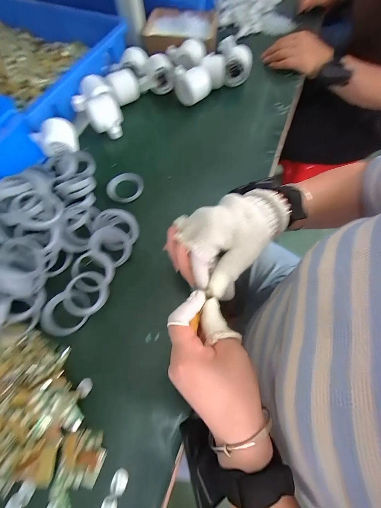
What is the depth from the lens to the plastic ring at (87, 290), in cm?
33.2
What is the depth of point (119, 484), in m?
0.26
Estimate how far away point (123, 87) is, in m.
0.48
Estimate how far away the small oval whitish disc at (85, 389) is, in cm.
29.4
